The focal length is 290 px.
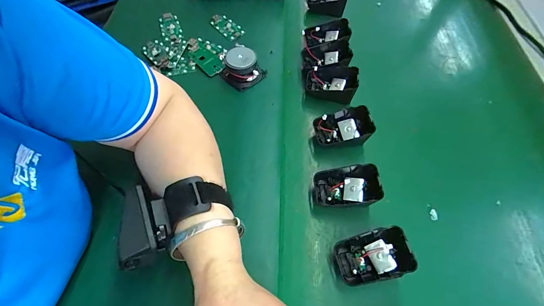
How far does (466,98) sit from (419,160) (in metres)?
0.27

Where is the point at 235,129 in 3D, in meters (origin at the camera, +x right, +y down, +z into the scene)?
(-0.046, -0.030, 0.371)

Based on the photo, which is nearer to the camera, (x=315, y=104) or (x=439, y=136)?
(x=315, y=104)

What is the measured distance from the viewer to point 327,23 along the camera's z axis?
1.499 feet

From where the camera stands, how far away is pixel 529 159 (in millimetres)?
771

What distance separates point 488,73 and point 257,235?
0.81 metres

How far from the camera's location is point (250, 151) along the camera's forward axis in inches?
13.85

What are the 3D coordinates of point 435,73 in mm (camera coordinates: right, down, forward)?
(511, -250, 901)

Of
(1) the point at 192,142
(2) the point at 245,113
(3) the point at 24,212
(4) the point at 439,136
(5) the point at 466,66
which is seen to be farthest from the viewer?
(4) the point at 439,136

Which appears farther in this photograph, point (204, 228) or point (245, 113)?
point (245, 113)

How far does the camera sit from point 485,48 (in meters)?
0.74

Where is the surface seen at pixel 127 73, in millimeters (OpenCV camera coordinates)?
(-128, -70, 255)

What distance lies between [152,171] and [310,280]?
19.7 cm

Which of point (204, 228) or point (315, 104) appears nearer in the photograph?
point (204, 228)

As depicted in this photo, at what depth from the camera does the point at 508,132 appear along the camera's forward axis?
2.615 feet

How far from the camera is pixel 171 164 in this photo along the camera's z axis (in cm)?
30.1

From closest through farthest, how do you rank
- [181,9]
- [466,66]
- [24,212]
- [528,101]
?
1. [24,212]
2. [181,9]
3. [528,101]
4. [466,66]

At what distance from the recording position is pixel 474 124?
875 millimetres

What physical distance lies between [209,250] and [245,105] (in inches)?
8.70

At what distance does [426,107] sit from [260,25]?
2.376 ft

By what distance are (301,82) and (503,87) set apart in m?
0.66

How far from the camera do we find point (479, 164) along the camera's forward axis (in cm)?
87.3

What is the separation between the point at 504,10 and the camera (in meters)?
0.52
